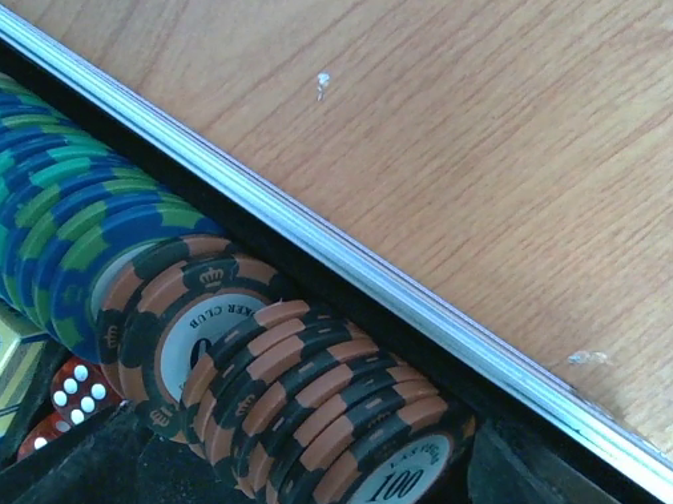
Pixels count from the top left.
Input: Which one is farther, camera-wise: the surface at (615, 442) or the surface at (53, 374)?
Output: The farther one is the surface at (53, 374).
Input: Can you see whether the surface at (587, 69) or the surface at (291, 373) is farther from the camera?
Output: The surface at (587, 69), I'd say.
Input: If I'm looking through this camera, how far away is the surface at (511, 220)?
Output: 4.6 inches.
Input: does the camera sit more than 8 inches from the surface at (349, 120)
Output: no
Input: Could you estimate how far the surface at (205, 269) is from the camera?
Output: Somewhere near 3.7 inches.
Input: How far is the surface at (53, 374) from the surface at (291, 373)?
Output: It comes to 2.6 inches.
